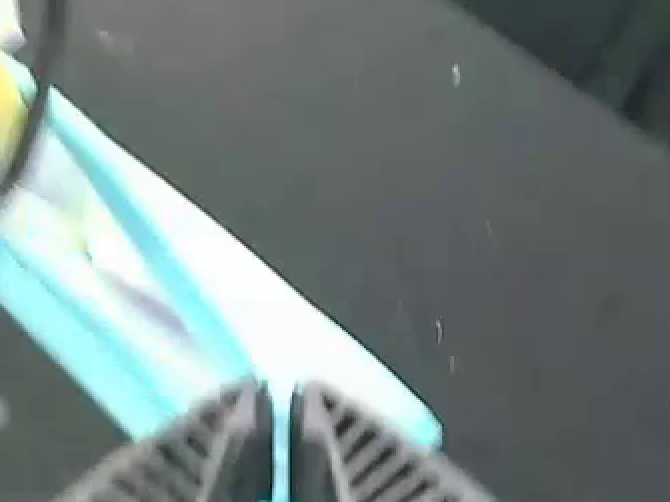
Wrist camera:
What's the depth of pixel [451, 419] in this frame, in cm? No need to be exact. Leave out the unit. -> 35
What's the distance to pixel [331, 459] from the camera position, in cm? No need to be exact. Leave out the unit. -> 12
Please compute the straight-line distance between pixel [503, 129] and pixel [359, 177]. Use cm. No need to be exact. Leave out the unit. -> 9
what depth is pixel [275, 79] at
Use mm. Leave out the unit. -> 468
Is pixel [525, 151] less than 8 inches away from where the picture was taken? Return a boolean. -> False
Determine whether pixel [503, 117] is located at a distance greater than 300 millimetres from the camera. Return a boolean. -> True
